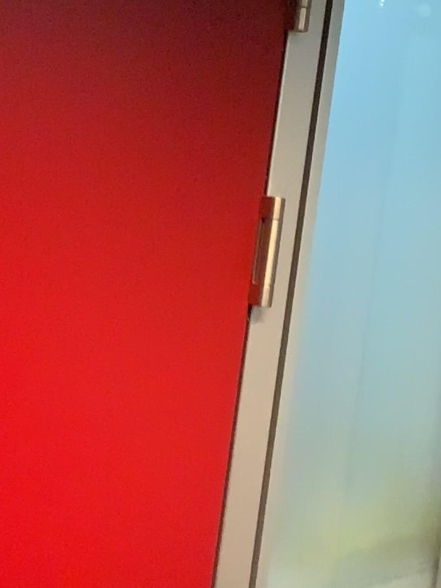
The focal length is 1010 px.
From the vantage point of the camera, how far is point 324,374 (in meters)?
1.34

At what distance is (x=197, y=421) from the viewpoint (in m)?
1.10

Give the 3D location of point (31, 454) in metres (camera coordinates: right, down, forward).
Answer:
(-0.18, 0.15, 0.98)

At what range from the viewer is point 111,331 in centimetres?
101

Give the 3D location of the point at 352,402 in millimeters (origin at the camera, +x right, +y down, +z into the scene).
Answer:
(182, 148, 1392)

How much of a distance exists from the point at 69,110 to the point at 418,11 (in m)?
0.61

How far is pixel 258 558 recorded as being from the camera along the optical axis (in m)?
1.20

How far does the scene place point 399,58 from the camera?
51.7 inches

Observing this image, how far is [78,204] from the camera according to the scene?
956 millimetres

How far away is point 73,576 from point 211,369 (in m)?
0.24

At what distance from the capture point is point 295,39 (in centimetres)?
107

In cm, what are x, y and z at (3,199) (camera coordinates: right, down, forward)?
(-19, -8, 91)

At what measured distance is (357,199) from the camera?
4.28ft

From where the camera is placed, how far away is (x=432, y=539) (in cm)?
157
